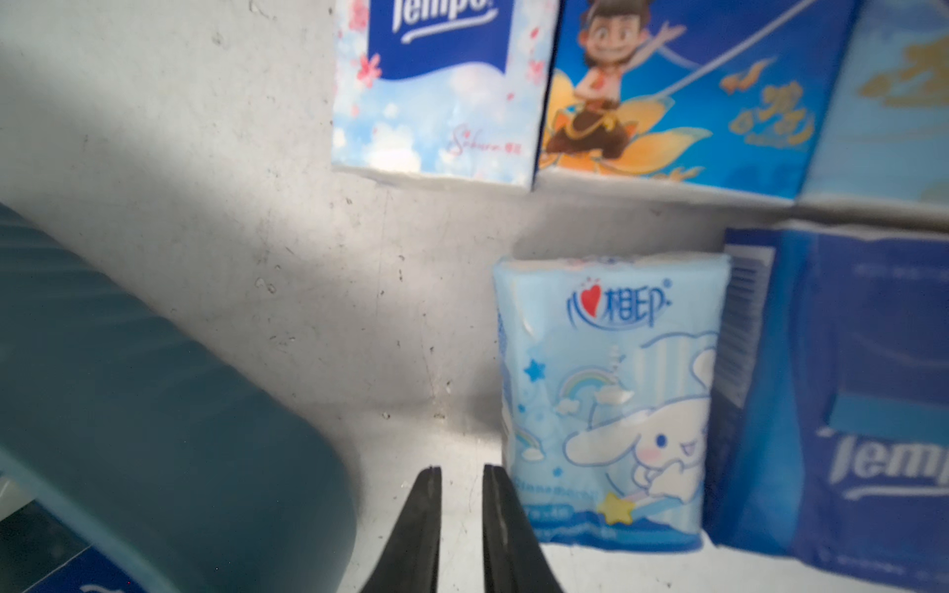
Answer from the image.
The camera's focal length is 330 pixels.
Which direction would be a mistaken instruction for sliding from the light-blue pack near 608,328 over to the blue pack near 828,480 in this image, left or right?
Left.
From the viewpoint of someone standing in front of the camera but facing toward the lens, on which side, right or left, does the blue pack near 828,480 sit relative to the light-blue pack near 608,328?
Left.
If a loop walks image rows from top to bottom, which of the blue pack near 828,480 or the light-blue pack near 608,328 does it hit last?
The blue pack.
